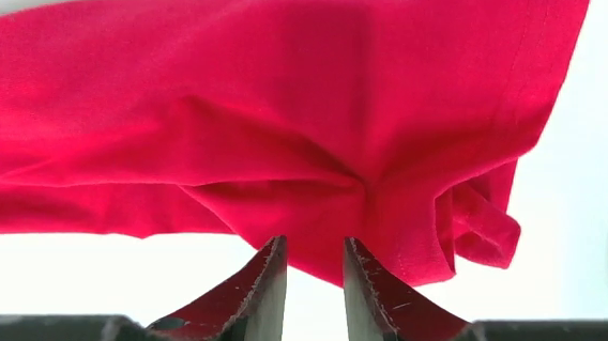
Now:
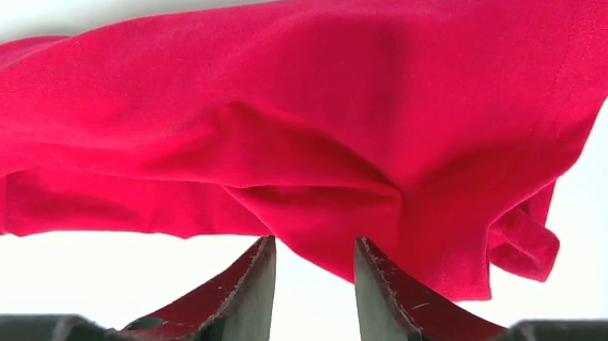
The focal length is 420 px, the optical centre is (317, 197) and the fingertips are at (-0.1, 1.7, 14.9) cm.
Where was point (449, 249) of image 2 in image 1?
[413, 238]
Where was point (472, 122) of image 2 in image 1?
[432, 110]
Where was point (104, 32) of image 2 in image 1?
[43, 12]
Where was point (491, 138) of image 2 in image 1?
[451, 126]
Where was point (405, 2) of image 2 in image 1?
out of view
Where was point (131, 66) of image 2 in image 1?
[71, 49]
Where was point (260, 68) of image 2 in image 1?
[213, 56]
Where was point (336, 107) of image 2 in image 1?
[294, 97]
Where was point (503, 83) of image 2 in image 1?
[461, 71]
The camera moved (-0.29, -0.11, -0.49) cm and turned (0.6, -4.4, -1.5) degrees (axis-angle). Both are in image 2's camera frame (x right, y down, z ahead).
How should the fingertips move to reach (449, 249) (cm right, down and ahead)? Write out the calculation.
In image 1: (413, 238)
Lens distortion: small
Without the rotation = (413, 238) rotated by (-0.6, 4.4, 1.5) degrees = (447, 246)
Parallax in y = 246 - 249 = -3 px, too small to triangulate
Depth ≈ 16.6 cm
Right of the camera = (x - centre x) · depth / focal length = (449 - 317) · 16.6 / 420 = 5.2 cm
Down from the camera = (y - centre y) · depth / focal length = (249 - 197) · 16.6 / 420 = 2.1 cm
From the fingertips = (right, down, depth) - fingertips = (5.2, 2.1, 16.6) - (-0.1, 1.7, 14.9) = (5.3, 0.4, 1.7) cm
Between the fingers? no
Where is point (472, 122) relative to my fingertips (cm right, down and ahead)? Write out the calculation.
In image 1: (432, 110)
Lens distortion: small
Without the rotation = (432, 110) rotated by (-0.6, 4.4, 1.5) degrees = (469, 116)
Parallax in y = 116 - 122 = -6 px, too small to triangulate
Depth ≈ 16.5 cm
Right of the camera = (x - centre x) · depth / focal length = (472 - 317) · 16.5 / 420 = 6.1 cm
Down from the camera = (y - centre y) · depth / focal length = (122 - 197) · 16.5 / 420 = -2.9 cm
From the fingertips = (right, down, depth) - fingertips = (6.1, -2.9, 16.5) - (-0.1, 1.7, 14.9) = (6.2, -4.6, 1.6) cm
Between the fingers? no
